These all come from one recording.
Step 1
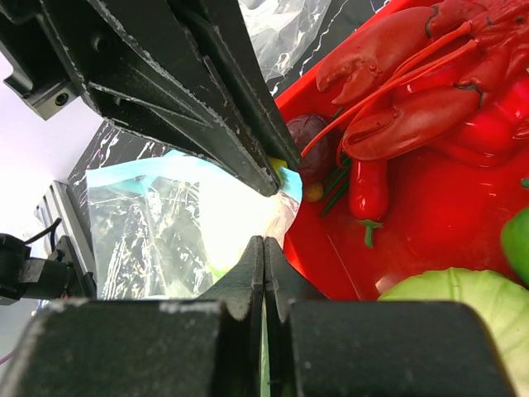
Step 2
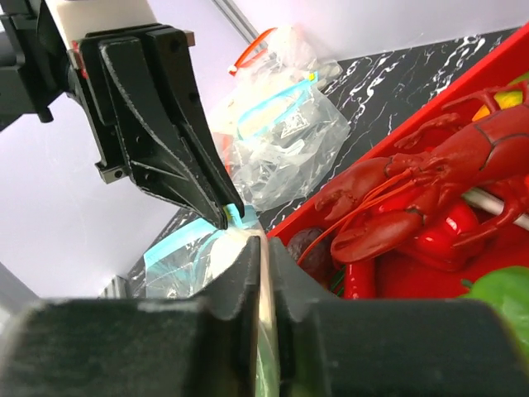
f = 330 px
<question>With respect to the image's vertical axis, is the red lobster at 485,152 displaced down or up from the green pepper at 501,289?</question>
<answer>up</answer>
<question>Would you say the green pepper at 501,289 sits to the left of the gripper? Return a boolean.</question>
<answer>false</answer>
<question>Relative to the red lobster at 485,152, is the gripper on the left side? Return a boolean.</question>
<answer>true</answer>
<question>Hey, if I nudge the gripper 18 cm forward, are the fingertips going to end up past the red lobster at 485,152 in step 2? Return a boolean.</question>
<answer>true</answer>
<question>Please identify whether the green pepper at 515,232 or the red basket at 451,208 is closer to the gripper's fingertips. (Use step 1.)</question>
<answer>green pepper</answer>
